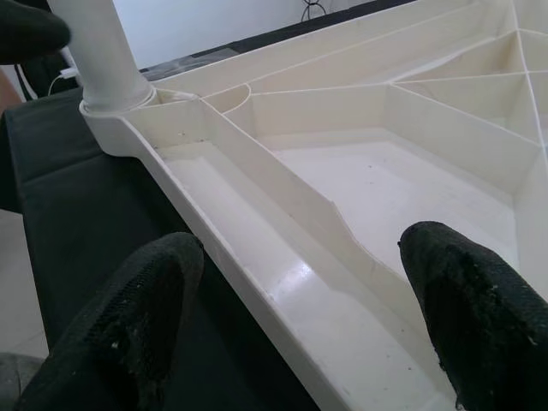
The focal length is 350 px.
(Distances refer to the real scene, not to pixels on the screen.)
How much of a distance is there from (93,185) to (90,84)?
0.072m

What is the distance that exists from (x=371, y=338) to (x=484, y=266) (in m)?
0.081

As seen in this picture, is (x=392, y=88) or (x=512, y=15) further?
(x=512, y=15)

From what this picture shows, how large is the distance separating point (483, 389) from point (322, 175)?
0.176 m

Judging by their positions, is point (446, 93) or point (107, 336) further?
point (446, 93)

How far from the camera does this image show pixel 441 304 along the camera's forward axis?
0.078 m

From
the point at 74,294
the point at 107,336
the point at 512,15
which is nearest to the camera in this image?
the point at 107,336

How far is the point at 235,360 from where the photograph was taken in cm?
14.6

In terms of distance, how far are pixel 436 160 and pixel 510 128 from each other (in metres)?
0.060

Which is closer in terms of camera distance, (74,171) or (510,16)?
(74,171)

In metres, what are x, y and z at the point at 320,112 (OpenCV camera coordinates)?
(0.036, -0.067, 0.260)

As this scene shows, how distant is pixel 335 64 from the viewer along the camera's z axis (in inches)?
12.01

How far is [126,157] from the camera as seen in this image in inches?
10.64

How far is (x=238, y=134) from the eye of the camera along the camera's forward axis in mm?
215

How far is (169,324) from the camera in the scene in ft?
0.254

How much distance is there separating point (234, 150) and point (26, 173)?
0.564 feet

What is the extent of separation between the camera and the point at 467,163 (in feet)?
0.726

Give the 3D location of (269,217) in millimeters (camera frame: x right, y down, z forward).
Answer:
(-2, 9, 200)

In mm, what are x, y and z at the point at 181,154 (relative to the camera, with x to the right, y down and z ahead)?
(-67, -35, 255)

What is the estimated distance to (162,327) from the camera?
0.242 ft

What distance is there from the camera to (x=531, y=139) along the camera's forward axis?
0.202 metres

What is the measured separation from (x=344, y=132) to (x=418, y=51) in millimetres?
162

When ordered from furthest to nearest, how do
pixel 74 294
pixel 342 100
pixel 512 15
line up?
pixel 512 15
pixel 342 100
pixel 74 294
